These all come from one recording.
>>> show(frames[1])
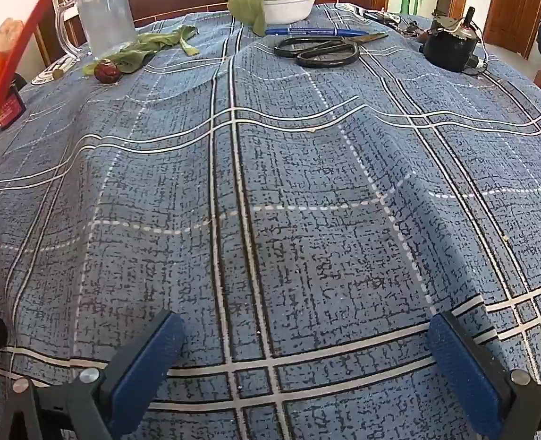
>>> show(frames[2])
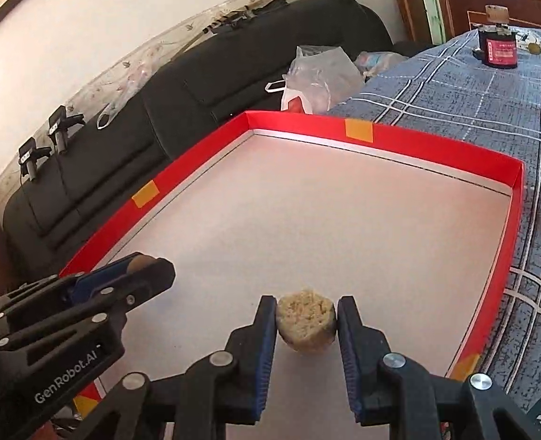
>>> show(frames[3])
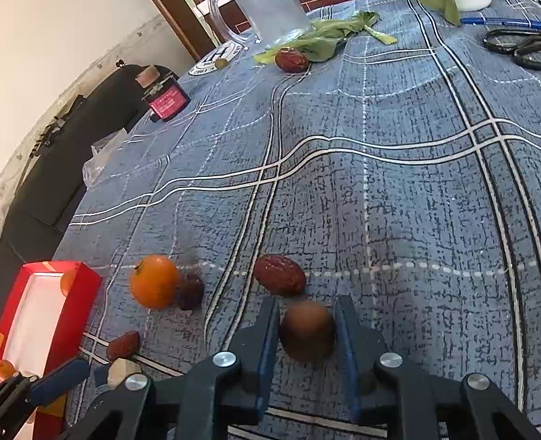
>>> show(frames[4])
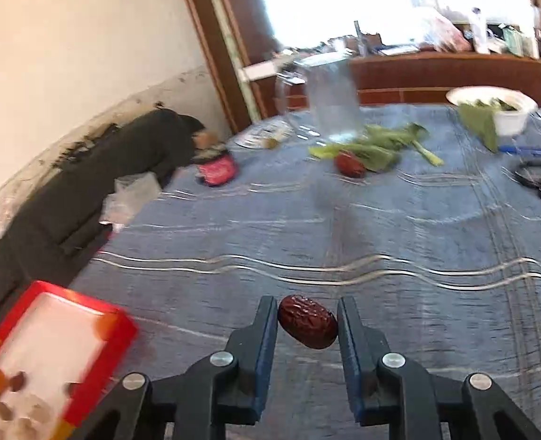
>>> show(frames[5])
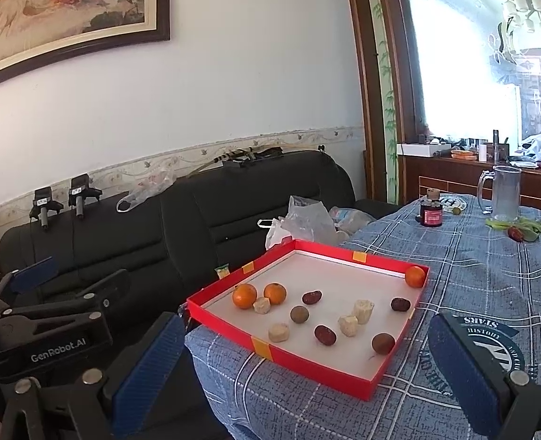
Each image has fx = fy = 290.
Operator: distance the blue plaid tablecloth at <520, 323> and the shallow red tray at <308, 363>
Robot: roughly 0.290 m
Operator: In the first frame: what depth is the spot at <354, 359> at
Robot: roughly 0.098 m
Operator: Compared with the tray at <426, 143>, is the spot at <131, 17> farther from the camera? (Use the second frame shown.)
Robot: yes
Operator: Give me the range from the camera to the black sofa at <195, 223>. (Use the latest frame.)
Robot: roughly 1.190 m
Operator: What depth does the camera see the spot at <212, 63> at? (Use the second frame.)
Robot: roughly 0.911 m
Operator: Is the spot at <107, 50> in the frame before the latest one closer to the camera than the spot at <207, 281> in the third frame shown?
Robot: no
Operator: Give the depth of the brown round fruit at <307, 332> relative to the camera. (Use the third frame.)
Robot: roughly 0.106 m
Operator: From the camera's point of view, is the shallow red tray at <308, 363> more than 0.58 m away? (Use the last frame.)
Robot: no
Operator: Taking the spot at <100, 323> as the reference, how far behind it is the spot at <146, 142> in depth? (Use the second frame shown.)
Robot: roughly 0.813 m
